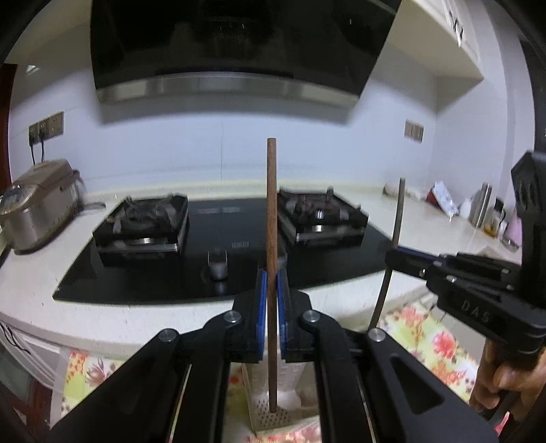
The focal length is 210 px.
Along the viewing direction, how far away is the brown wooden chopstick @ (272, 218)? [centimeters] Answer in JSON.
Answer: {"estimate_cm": 12.2}
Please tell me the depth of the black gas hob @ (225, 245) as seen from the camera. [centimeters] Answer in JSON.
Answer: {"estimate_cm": 44.0}
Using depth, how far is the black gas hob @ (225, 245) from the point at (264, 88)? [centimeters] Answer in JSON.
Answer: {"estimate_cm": 49.7}
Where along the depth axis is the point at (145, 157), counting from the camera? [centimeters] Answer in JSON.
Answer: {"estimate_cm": 62.6}
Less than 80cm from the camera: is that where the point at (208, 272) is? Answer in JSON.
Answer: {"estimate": true}
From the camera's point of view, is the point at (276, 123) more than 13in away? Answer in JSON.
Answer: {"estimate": true}
